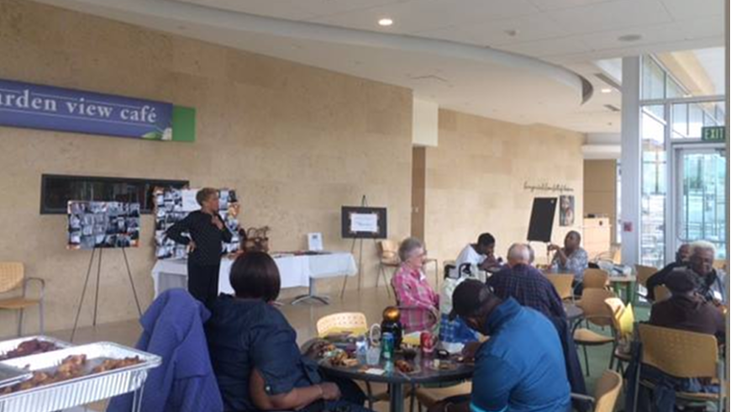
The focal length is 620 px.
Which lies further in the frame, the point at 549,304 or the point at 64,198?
the point at 64,198

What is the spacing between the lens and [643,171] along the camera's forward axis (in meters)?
9.27

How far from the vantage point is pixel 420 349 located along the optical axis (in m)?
3.20

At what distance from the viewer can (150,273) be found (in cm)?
788

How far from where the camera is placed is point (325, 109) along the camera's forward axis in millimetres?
10102

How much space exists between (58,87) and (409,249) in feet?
15.3

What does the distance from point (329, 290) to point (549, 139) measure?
34.2 ft

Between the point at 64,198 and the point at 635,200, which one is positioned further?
the point at 635,200

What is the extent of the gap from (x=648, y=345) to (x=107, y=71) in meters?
6.51

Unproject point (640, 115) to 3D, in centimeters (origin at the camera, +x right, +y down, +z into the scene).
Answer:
(409, -134, 927)

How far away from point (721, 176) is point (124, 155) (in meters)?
8.26

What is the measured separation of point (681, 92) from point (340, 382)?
9.06m

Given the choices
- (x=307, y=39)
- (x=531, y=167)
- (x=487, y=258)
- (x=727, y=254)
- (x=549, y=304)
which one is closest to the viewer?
(x=727, y=254)

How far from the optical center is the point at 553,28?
7672 mm

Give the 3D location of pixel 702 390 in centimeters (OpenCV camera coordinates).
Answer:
(199, 109, 368)

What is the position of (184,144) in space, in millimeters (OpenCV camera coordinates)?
(-2401, -819, 8273)

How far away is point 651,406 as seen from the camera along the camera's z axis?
3809 mm

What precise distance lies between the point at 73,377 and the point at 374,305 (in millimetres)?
7527

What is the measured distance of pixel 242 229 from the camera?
870cm

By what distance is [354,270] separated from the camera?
9367 mm

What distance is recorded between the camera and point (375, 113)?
11.0m

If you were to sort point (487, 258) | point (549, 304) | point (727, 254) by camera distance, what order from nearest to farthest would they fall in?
1. point (727, 254)
2. point (549, 304)
3. point (487, 258)

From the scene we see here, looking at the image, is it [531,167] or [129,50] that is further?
[531,167]
